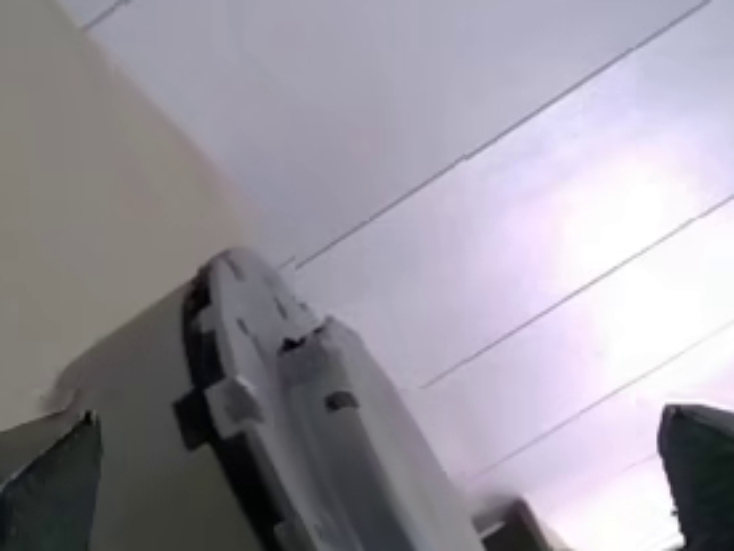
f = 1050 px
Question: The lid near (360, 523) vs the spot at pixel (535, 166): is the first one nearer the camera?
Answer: yes

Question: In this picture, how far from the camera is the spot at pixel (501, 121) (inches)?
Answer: ~40.0 inches

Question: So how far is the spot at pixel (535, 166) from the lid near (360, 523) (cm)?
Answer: ~95.1 centimeters

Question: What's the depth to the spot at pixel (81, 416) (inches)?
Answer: ~4.0 inches

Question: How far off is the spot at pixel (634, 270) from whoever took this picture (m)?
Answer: ~1.178 meters

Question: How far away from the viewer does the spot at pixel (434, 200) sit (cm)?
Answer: ~104.8 centimeters

